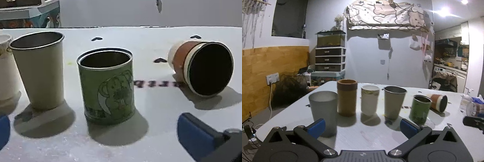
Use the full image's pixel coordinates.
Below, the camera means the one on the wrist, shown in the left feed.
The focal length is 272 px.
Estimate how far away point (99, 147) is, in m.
0.303
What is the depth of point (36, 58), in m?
0.360
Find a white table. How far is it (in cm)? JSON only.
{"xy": [162, 145], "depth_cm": 29.4}
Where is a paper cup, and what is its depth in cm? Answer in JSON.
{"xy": [201, 68], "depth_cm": 37.4}
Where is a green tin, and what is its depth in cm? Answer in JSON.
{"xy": [106, 87], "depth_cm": 32.9}
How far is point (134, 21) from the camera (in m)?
1.388
